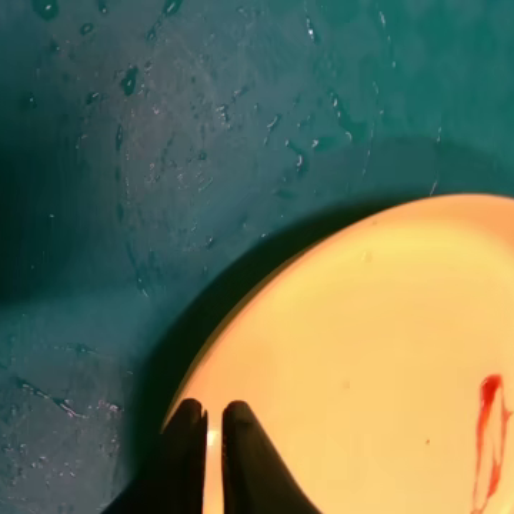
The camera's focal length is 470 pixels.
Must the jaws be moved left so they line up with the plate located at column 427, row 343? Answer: no
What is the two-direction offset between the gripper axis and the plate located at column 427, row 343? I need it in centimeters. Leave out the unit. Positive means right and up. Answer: 7, -2
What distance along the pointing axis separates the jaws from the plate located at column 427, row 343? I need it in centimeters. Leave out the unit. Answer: 6
